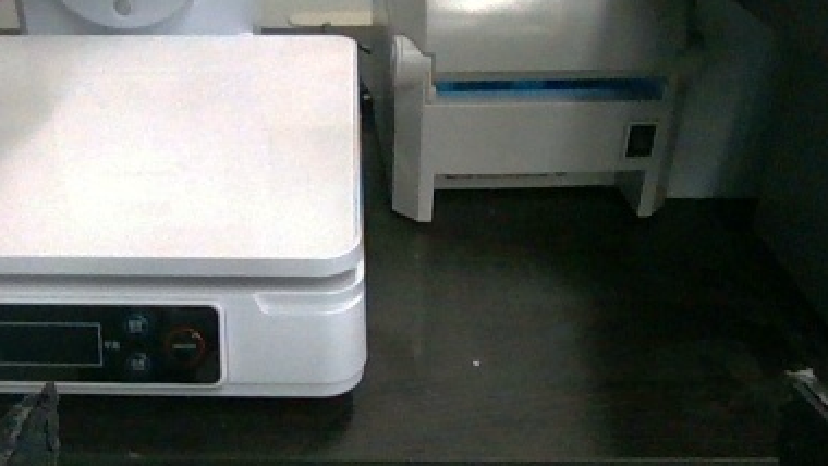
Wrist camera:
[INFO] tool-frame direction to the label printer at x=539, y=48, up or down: down
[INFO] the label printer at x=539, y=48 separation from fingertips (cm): 44
